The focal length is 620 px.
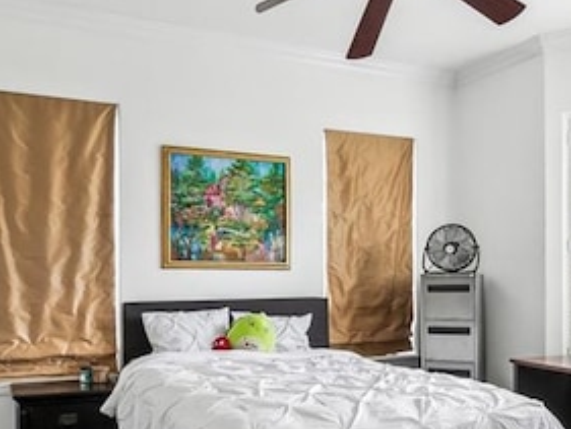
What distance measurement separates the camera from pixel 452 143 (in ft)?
18.4

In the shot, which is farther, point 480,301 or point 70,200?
point 480,301

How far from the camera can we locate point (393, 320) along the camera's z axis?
16.8ft

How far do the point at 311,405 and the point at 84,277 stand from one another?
2.11m

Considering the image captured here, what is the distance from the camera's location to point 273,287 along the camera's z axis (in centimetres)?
463

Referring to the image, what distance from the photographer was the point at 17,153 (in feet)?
12.6

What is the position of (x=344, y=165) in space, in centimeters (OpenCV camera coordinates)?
(45, -37, 505)

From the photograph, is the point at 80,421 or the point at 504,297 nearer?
the point at 80,421

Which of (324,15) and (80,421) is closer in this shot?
(80,421)

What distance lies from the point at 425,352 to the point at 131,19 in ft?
10.7

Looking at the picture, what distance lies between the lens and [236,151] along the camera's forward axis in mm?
4603

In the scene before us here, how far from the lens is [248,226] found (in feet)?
15.0

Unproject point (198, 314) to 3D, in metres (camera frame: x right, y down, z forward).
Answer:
(-0.60, 0.68, 4.08)

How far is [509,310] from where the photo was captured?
4.89 meters

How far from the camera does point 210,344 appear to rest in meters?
3.97

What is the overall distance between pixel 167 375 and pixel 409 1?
275cm

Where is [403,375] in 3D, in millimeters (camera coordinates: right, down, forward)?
(614, 857, 3267)

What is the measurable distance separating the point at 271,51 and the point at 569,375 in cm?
300

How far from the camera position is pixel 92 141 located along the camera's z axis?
4.07 metres

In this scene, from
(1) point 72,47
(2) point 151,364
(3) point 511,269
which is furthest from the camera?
(3) point 511,269

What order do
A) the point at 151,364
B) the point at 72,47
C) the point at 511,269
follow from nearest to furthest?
1. the point at 151,364
2. the point at 72,47
3. the point at 511,269

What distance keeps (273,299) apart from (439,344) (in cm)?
135

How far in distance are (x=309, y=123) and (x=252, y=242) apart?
3.52 feet
